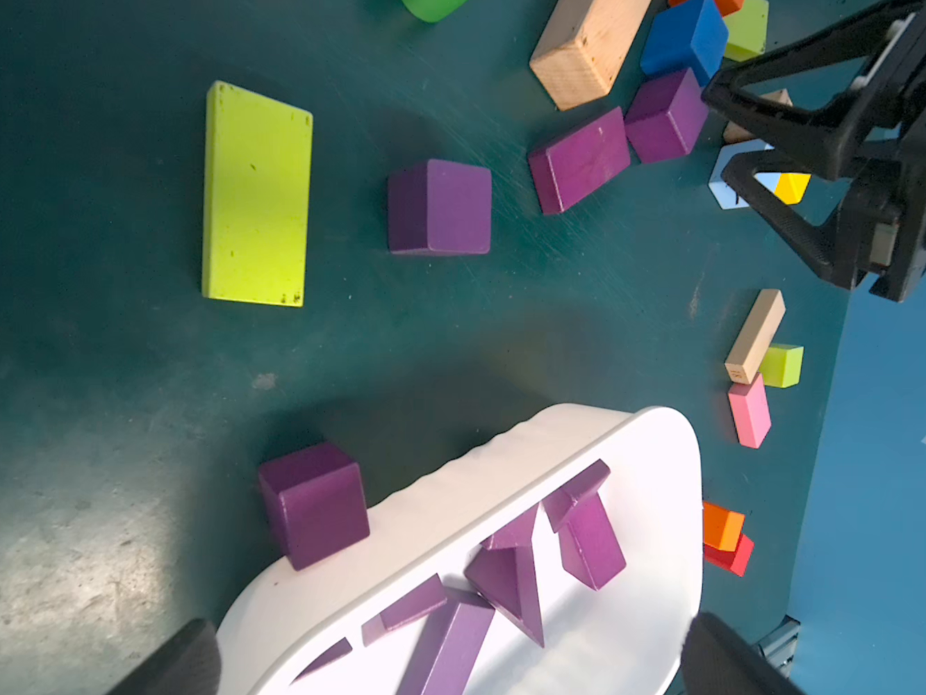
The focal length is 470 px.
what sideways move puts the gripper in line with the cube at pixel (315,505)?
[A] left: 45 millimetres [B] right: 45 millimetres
[A] left: 45 millimetres
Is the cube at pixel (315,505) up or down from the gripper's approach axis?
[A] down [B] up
[A] down
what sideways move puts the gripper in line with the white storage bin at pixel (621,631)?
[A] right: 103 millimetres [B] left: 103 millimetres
[A] right: 103 millimetres
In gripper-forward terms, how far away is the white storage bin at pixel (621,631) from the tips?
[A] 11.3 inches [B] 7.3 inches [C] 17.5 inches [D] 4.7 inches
[D] 4.7 inches
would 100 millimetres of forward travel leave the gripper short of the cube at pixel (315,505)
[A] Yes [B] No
[B] No
